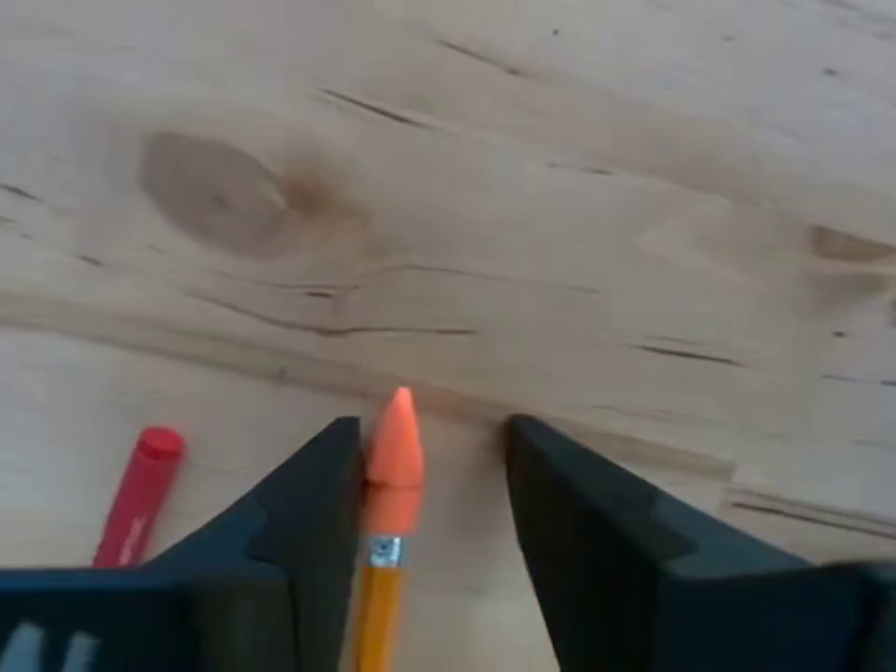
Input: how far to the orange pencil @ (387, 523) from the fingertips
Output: 0.017 m
